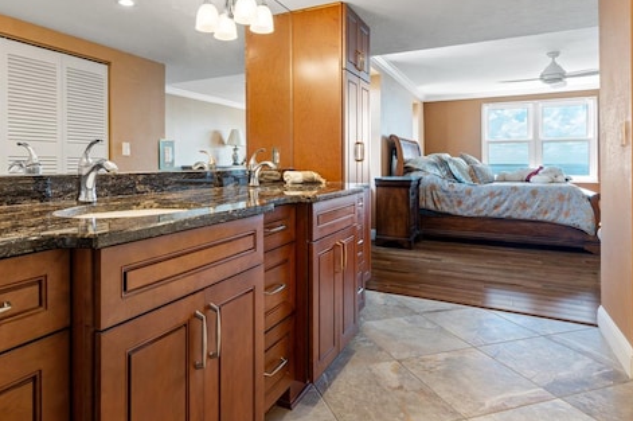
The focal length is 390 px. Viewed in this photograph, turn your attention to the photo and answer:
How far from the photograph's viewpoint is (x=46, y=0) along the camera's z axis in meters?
1.27

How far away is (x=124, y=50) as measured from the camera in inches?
60.4

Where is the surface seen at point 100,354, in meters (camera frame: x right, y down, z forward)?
(-0.41, 0.27, 0.73)

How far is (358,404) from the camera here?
67.9 inches

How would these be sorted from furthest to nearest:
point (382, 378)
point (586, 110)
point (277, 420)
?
point (586, 110) → point (382, 378) → point (277, 420)

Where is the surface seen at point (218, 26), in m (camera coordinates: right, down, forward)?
(-0.56, -1.04, 2.09)

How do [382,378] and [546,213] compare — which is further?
[546,213]

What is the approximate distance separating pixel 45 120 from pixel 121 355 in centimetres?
97

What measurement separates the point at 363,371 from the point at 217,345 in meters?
1.15

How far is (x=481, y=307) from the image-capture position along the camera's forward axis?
2.85m

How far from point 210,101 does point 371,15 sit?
161 centimetres

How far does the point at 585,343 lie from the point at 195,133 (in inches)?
95.4

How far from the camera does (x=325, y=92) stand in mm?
2780

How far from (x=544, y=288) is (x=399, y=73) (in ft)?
11.8

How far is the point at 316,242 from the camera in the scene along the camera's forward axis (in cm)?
169

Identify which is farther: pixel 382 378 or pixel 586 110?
pixel 586 110

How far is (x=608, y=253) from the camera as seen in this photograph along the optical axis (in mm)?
2403

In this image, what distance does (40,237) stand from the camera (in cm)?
67

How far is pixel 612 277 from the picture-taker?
233 centimetres

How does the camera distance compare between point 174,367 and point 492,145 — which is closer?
point 174,367

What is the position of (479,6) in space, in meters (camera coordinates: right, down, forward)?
(1.16, -1.47, 2.77)

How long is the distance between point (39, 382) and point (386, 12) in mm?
3006

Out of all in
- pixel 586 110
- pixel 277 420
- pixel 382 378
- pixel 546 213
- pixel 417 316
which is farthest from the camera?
pixel 586 110
